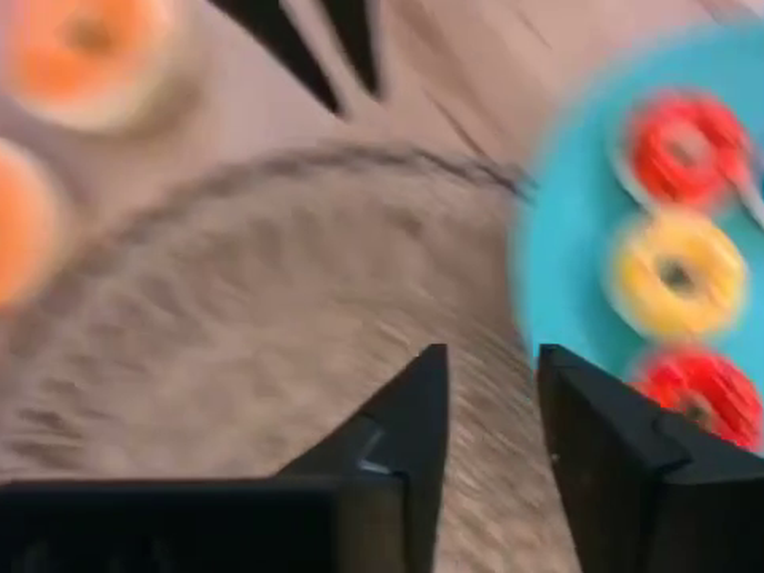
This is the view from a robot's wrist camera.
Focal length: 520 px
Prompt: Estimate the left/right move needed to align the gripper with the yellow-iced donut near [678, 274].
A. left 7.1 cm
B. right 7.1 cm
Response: B.

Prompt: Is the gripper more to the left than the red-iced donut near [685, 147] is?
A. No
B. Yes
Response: B.

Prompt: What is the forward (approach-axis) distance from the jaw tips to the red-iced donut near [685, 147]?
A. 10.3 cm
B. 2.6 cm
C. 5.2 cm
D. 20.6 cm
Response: A.

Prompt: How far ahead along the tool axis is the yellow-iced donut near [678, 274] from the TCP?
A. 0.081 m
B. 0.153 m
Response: A.

